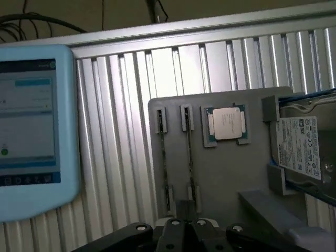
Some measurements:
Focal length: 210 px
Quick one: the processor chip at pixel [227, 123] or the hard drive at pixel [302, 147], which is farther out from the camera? The processor chip lies farther out.
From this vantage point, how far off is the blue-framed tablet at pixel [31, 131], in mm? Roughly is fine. It's about 271 mm away.
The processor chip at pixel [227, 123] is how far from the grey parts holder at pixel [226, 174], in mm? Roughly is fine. Estimated: 73 mm.
